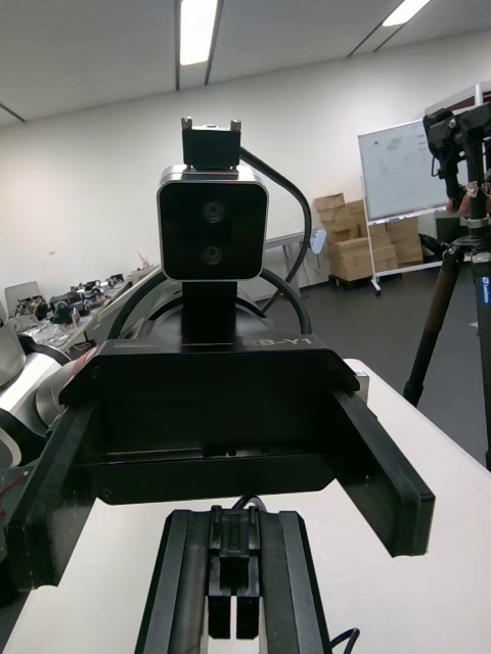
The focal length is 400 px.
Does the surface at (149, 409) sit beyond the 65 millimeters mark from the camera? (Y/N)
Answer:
Y
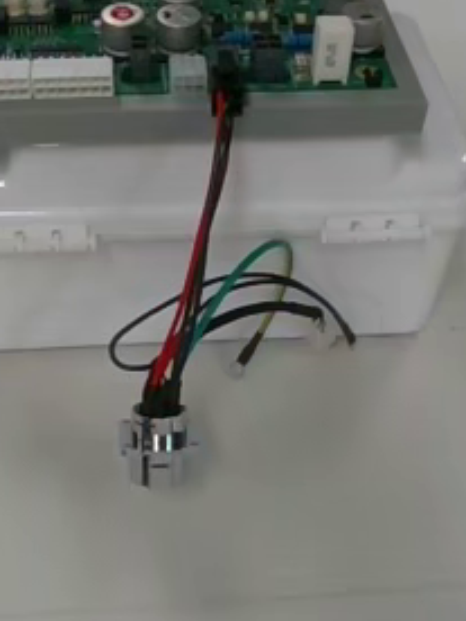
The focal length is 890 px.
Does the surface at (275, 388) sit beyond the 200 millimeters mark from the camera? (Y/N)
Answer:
Y
